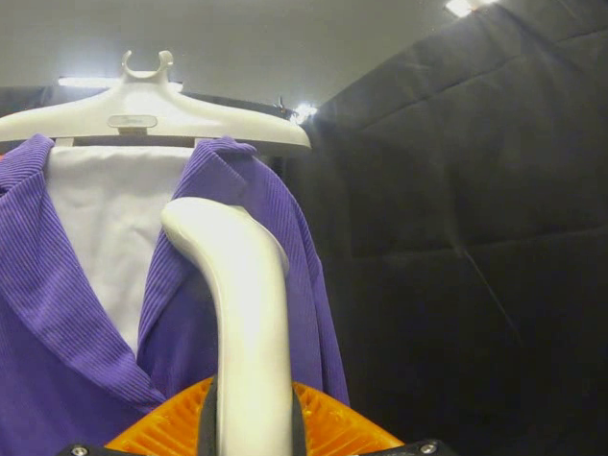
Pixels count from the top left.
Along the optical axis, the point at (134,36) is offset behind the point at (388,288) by 78.2 centimeters.
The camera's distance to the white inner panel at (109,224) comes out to 21.7 centimeters.
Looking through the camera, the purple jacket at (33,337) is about 15.5 centimeters away.
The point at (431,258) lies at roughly 62.5 centimeters from the camera.
